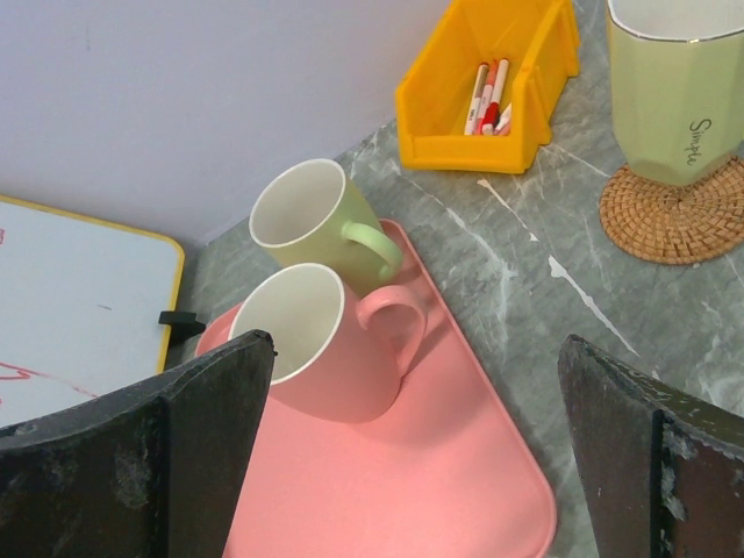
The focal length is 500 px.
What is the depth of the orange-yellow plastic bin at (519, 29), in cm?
44.8
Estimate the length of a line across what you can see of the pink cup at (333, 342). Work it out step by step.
True size ~ 12.0 cm
Edge pixels: (238, 311), (409, 368)
Size in pixels = sqrt((409 - 238)**2 + (368 - 311)**2) = 180 px
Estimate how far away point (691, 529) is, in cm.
7.3
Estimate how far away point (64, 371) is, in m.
0.401
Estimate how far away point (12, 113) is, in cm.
42.8
